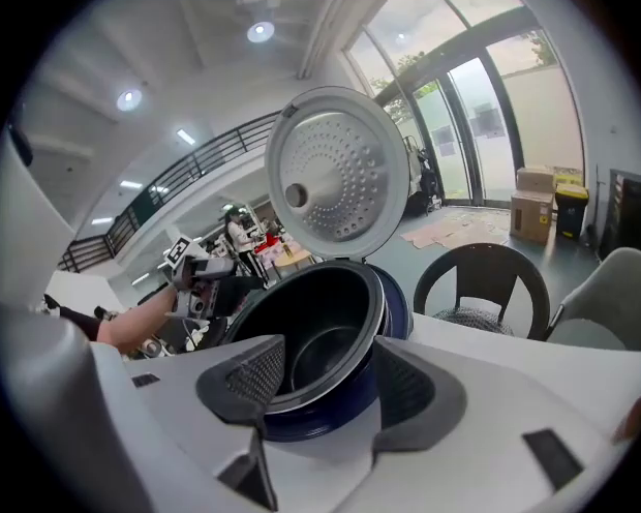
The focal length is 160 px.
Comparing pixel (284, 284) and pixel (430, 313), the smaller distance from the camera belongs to pixel (284, 284).
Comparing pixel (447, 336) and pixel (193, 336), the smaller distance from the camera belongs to pixel (447, 336).
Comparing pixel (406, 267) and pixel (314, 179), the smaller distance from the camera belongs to pixel (314, 179).
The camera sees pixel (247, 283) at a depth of 27.9 cm.
